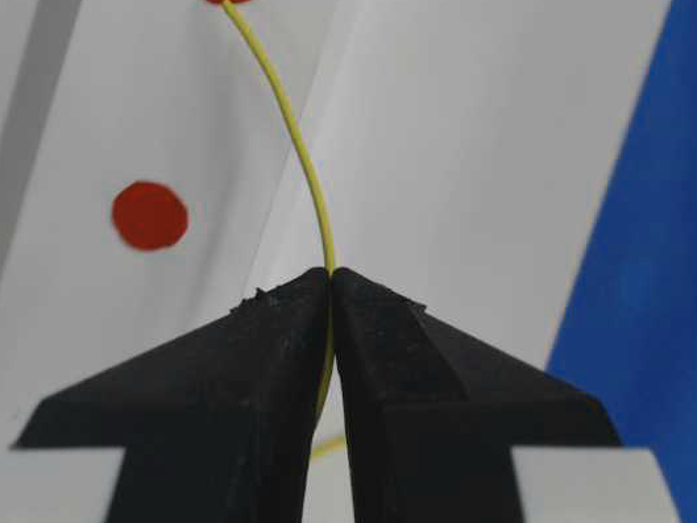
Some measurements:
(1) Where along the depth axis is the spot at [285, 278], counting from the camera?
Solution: Depth: 21.6 cm.
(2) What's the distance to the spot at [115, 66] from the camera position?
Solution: Somewhere near 18.1 cm.
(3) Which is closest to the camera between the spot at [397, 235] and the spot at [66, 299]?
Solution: The spot at [66, 299] is nearer.
